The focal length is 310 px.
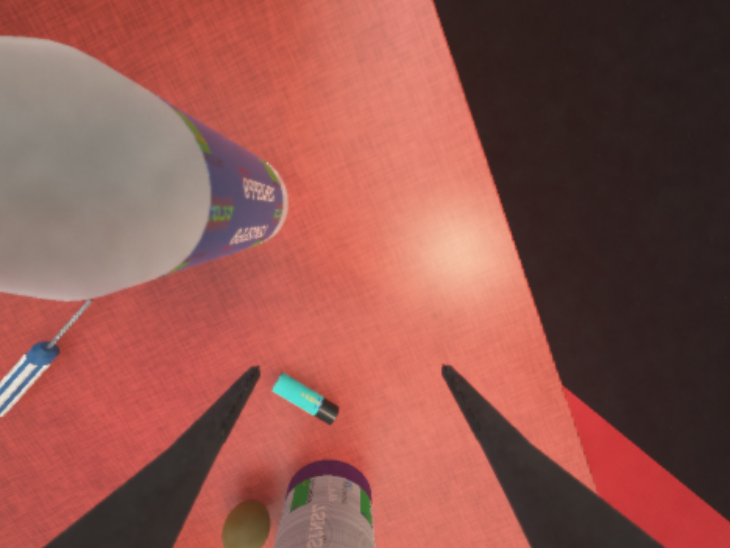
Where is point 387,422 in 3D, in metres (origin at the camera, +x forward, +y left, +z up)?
(0.237, -0.016, -0.114)

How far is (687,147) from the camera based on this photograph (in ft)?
1.037

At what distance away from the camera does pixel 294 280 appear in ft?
0.696

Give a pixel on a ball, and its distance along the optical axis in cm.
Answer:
(245,530), 21.6 cm

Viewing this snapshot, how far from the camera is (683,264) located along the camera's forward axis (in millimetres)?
372

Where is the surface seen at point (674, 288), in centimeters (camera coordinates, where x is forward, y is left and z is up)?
(39.7, -38.6, -1.7)

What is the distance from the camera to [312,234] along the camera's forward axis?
8.14 inches

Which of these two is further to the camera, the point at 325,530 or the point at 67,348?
the point at 67,348

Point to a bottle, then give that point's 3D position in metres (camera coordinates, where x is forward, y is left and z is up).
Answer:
(91, 177), at (0.056, 0.053, 0.019)

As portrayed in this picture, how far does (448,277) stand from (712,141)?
0.303 m

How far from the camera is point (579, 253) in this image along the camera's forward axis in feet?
1.779

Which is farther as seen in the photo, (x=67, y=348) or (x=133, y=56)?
(x=67, y=348)

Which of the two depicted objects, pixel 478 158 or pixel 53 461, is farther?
pixel 53 461

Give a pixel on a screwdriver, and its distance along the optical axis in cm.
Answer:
(24,373), 20.0 cm

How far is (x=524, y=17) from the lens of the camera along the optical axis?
438 millimetres

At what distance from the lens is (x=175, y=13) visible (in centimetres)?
17.7

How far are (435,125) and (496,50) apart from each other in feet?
1.534

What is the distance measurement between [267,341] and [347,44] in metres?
0.202

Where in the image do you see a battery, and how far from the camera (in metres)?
(306, 398), 0.216 metres

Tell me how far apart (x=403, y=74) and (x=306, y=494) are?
0.941ft

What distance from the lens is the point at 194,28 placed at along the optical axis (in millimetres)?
179
